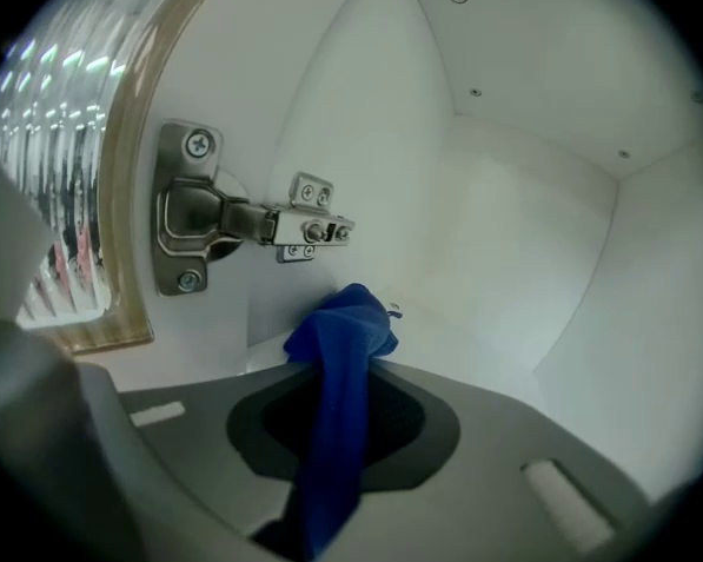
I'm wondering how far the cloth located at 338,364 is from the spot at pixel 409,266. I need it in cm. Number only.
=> 21.8
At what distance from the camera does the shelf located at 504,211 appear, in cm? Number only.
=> 18.7
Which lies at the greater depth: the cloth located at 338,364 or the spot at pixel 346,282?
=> spot at pixel 346,282
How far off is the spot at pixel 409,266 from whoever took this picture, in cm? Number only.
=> 27.5
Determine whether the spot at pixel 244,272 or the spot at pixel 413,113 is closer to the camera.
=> spot at pixel 244,272
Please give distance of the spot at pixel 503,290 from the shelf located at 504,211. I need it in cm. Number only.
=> 10.8
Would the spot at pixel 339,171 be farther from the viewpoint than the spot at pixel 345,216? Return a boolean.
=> False
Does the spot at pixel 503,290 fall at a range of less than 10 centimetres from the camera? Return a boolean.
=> False
